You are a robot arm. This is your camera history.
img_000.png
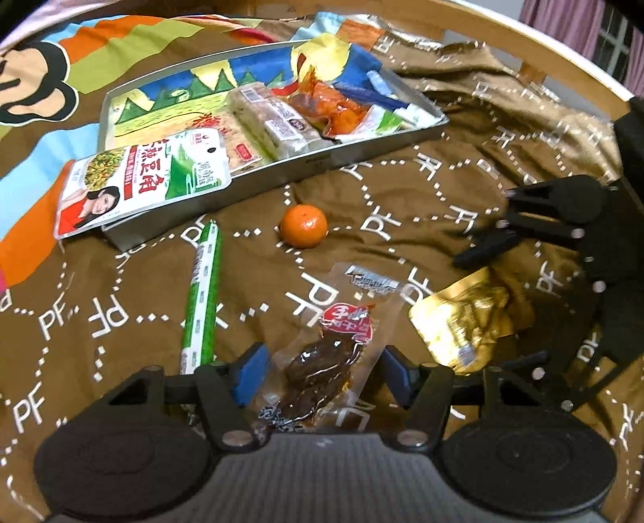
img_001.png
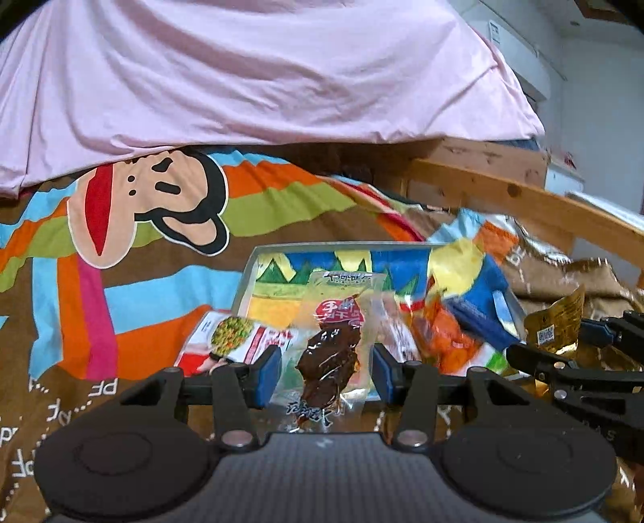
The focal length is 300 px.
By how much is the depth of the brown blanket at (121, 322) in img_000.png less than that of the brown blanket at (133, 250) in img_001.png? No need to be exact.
0.20 m
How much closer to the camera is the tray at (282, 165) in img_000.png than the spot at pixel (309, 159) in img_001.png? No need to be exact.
0.49 m
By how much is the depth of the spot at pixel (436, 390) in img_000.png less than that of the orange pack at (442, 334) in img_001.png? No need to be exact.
0.20 m
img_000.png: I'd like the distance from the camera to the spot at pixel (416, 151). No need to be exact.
around 0.27 m
